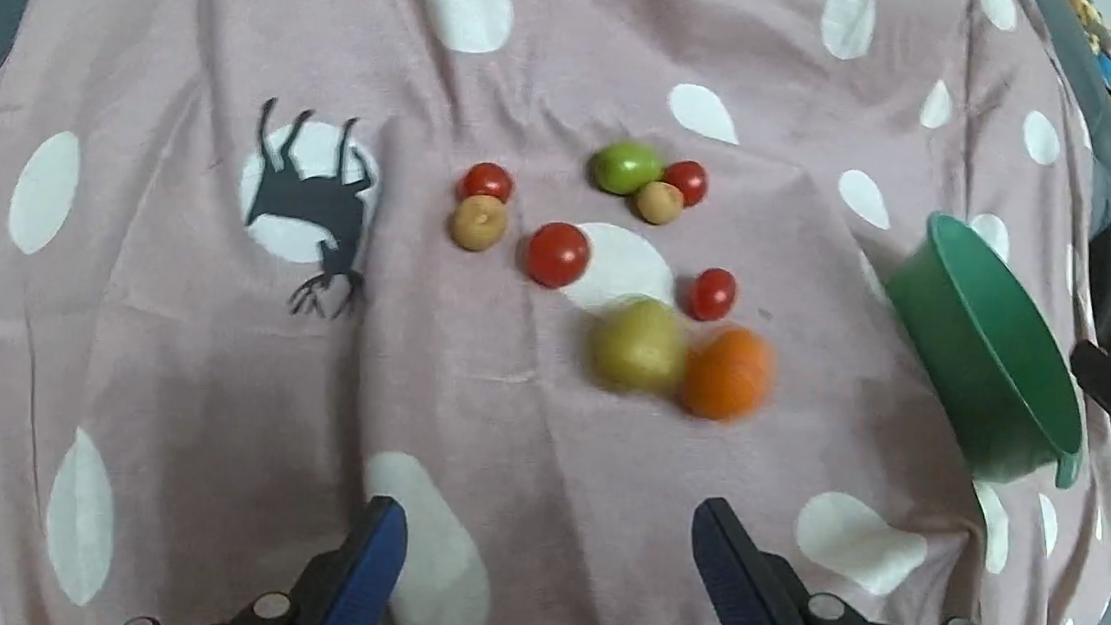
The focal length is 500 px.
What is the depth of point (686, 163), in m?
0.291
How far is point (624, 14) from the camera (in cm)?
28.2
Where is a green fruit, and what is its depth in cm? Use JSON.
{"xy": [625, 167], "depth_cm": 27.3}
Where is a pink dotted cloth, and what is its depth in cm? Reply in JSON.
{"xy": [227, 415], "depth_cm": 15.8}
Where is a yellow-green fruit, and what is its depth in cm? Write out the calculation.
Pixel: (635, 345)
Opposite edges: (588, 340), (687, 351)
Apparent span = sqrt((687 - 588)**2 + (351 - 340)**2) = 100 px
Real span ~ 4.3 cm
Distance = focal length * real span / apparent span = 500 * 4.3 / 100 = 21.5 cm
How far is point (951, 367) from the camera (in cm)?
22.0
